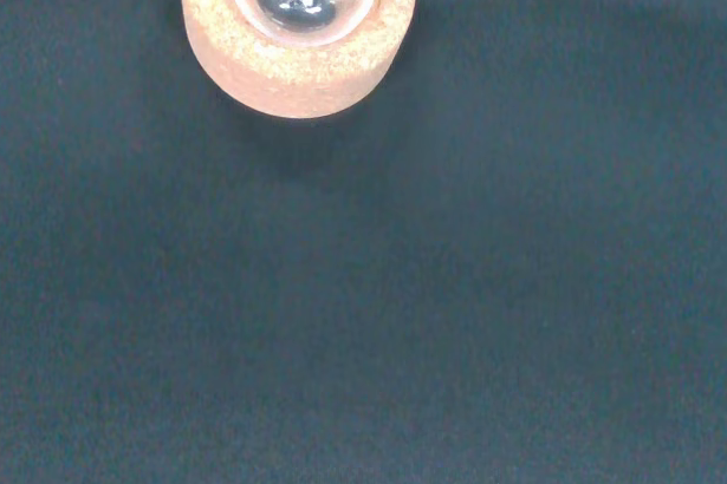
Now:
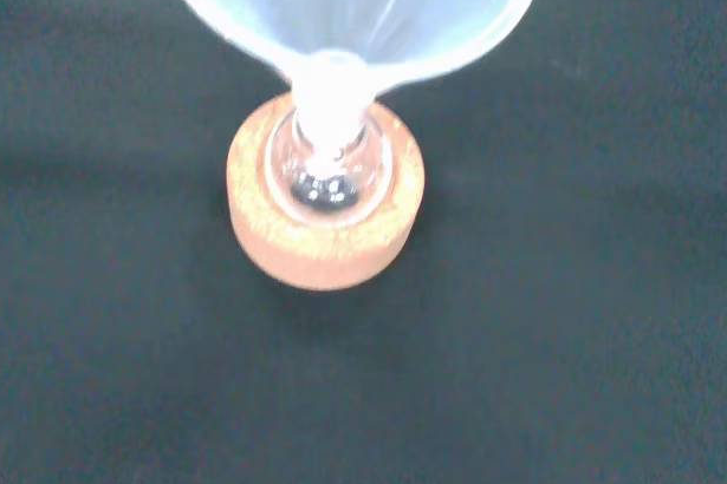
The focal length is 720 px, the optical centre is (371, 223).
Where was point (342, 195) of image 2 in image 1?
[319, 6]
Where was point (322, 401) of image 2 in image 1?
[297, 240]
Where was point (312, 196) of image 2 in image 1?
[284, 6]
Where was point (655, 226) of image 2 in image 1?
[657, 53]
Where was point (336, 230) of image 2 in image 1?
[313, 50]
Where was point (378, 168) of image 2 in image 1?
out of view
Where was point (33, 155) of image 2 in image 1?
out of view
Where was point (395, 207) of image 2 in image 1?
[381, 24]
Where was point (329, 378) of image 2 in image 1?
[304, 215]
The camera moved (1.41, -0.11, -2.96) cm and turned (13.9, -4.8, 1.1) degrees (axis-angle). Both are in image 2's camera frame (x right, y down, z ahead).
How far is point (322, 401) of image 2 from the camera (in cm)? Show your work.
Same point in image 1: (297, 240)
Lens distortion: small
With the camera's turn undone = (297, 240) rotated by (-13.9, 4.8, -1.1) degrees = (358, 420)
Parallax in x = 358 - 322 = 36 px
Pixels from centre = 358 - 371 = -13 px
Depth = (focal length · move right - pixels from centre · move ahead) / parallax = (720 · 1.41 - (-13) · (-2.96)) / 36 = (1015.2 - 38.48) / 36 = 976.72 / 36 = 27.1 cm
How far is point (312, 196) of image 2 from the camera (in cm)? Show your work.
Same point in image 1: (284, 6)
Lens distortion: small
With the camera's turn undone = (284, 6) rotated by (-13.9, 4.8, -1.1) degrees = (345, 189)
Parallax in x = 345 - 312 = 33 px
Pixels from centre = 345 - 371 = -26 px
Depth = (focal length · move right - pixels from centre · move ahead) / parallax = (720 · 1.41 - (-26) · (-2.96)) / 33 = (1015.2 - 76.96) / 33 = 938.24 / 33 = 28.4 cm
